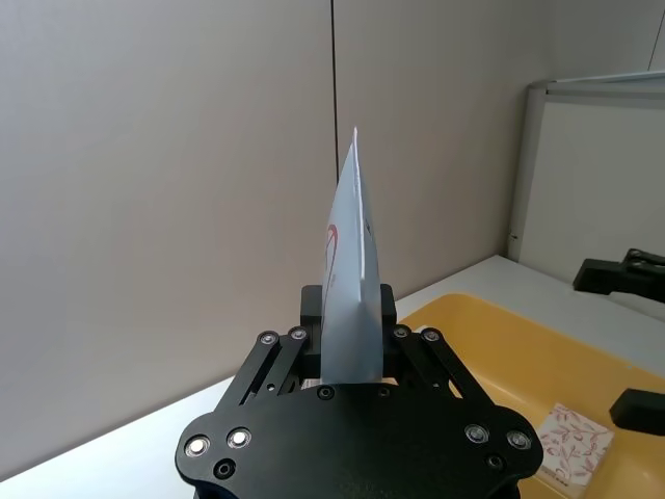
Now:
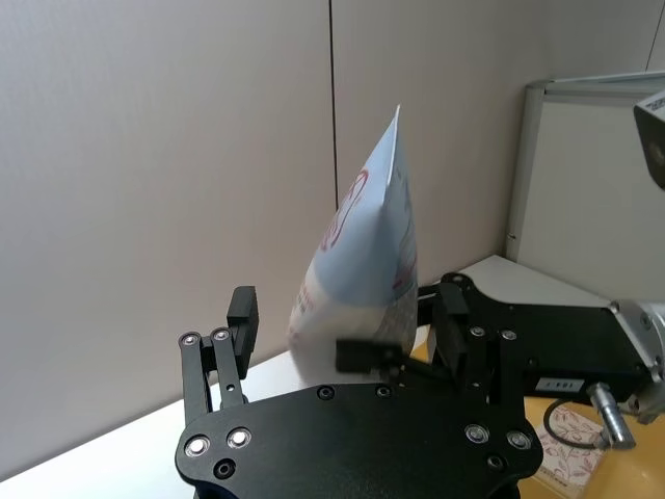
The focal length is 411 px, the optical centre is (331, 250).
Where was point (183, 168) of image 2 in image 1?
[184, 168]
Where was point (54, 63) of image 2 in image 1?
[56, 64]
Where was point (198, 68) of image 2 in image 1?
[200, 68]
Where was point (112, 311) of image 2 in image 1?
[114, 310]
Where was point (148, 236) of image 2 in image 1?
[149, 236]
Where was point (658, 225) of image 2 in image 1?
[660, 224]
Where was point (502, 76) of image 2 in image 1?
[503, 76]
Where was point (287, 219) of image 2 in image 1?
[288, 219]
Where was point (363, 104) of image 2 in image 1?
[364, 104]
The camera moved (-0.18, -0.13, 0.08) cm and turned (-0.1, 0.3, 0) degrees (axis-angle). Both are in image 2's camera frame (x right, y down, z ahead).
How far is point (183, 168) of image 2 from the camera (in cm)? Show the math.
Match in image 1: (184, 168)
Lens distortion: small
Without the rotation = (184, 168) rotated by (0.1, -0.3, 0) degrees = (182, 167)
Shift in x = 182 - 183 = -1 px, too small to triangulate
Depth by eye: about 43.1 cm
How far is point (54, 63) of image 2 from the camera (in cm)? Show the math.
Match in image 1: (56, 64)
Lens distortion: small
Without the rotation = (56, 64) rotated by (0.1, -0.3, 0) degrees = (53, 62)
Shift in x = 53 - 54 = -1 px, too small to triangulate
Depth by eye: about 32.9 cm
